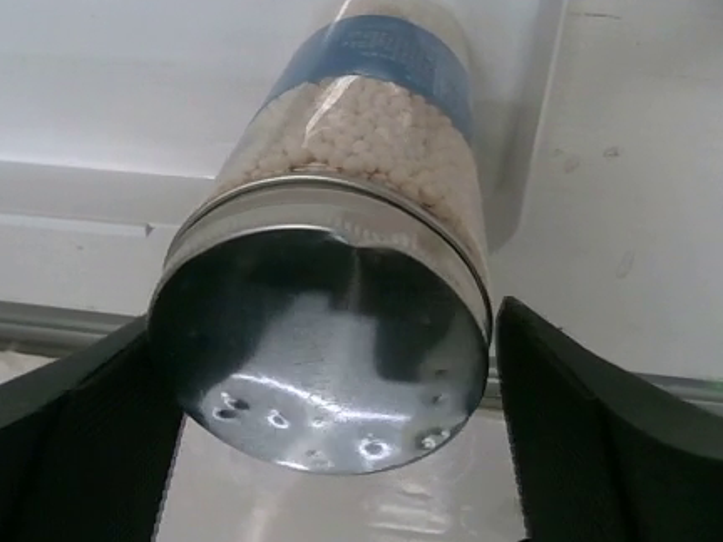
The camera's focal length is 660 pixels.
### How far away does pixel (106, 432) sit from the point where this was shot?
0.102 m or so.

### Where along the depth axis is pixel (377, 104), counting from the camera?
I'd say 0.130 m.

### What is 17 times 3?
51

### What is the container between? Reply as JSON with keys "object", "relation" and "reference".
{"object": "container", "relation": "between", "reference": "two dark gripper fingers"}

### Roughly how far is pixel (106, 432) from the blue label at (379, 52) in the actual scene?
Looks like 0.103 m.

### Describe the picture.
A clear cylindrical container of small pale pellets, with a blue band and a shiny metal end, sits between two dark gripper fingers over a whitish surface.

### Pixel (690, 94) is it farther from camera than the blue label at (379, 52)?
yes

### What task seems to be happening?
Gripping a container

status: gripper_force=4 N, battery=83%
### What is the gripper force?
4 N

